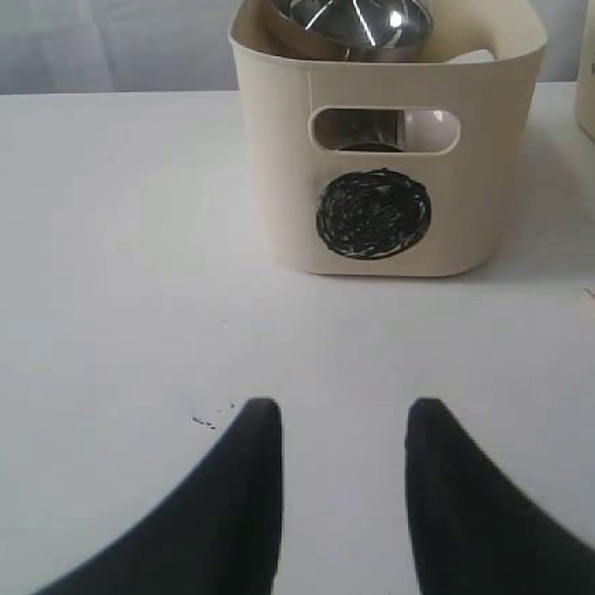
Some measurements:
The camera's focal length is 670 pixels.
* **TCP delta to the shiny steel bowl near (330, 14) (cm):** 1 left / 7 up / 41 forward
* **the circle-marked bin near (418, 213) distance along gripper axis (cm):** 28
* **lateral move to align with the circle-marked bin near (418, 213) (cm):** 5 right
